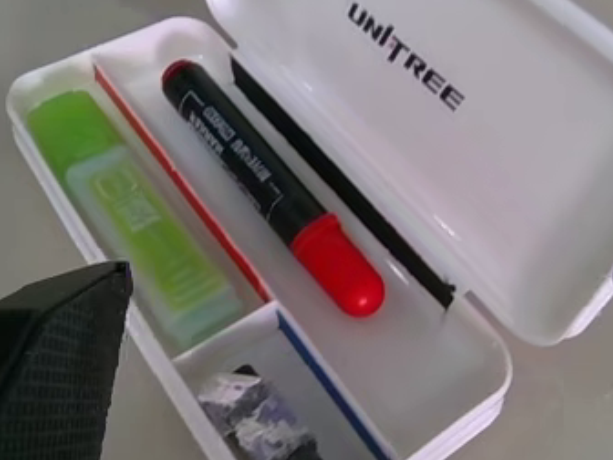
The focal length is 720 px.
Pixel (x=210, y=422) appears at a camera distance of 0.210 m.
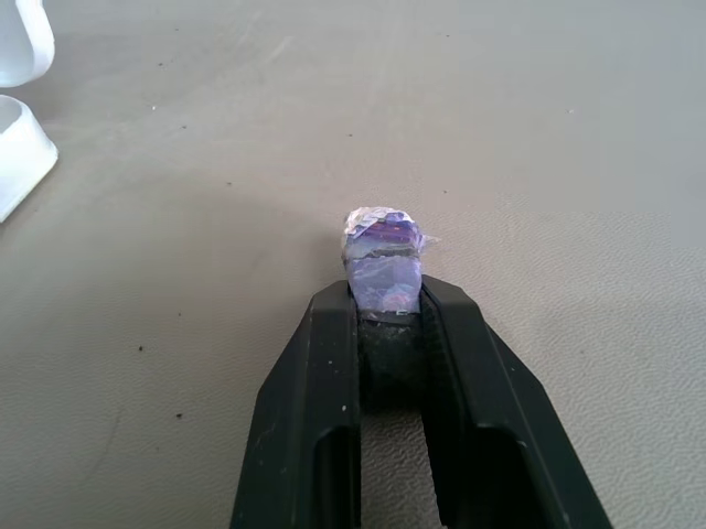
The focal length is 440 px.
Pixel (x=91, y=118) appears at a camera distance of 0.159 m.
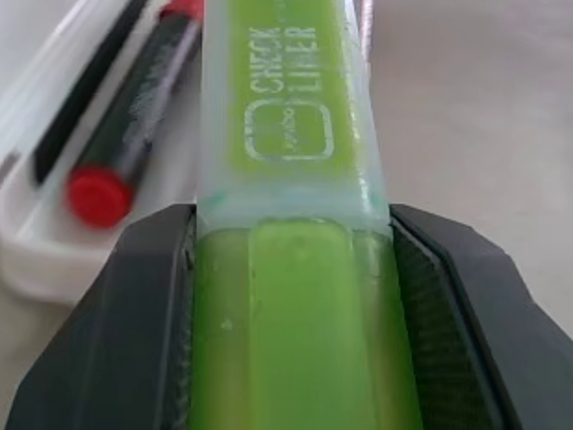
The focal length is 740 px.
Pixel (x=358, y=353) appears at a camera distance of 0.077 m.
